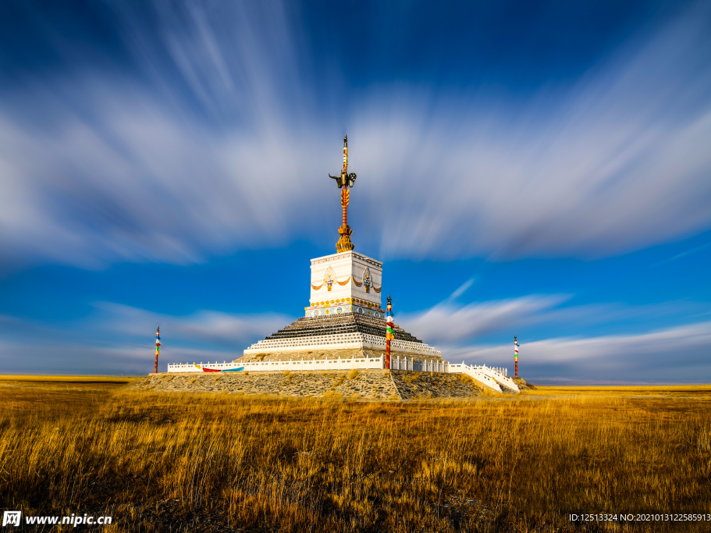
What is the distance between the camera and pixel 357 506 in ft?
21.3

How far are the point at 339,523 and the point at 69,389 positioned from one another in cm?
1811

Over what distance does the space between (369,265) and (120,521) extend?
5729 centimetres

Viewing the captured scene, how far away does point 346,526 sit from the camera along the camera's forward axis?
5.89m

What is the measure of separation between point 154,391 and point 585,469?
36101mm

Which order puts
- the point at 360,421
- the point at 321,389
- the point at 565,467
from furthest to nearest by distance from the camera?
the point at 321,389 → the point at 360,421 → the point at 565,467

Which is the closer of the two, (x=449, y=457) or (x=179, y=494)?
(x=179, y=494)

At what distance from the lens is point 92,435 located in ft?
32.3

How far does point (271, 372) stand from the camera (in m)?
36.2

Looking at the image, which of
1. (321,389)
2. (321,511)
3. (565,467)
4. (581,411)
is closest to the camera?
(321,511)

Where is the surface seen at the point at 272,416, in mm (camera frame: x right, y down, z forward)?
(-3161, 5749, 15728)

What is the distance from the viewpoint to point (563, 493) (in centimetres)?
743

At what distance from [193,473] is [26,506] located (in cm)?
238

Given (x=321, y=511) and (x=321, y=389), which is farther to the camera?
(x=321, y=389)

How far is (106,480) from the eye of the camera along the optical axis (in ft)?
24.1

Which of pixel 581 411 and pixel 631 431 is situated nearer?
pixel 631 431

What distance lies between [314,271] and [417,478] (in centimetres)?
5491

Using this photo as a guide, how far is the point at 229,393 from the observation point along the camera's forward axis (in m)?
30.8

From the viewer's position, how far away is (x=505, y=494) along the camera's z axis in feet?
24.1

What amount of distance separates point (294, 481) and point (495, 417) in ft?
36.0

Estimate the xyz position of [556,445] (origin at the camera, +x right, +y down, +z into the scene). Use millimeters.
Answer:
(5150, 4652, 10800)

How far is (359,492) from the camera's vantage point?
7.01 m

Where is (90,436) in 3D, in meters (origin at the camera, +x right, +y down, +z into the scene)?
(-6.33, 4.08, 9.75)
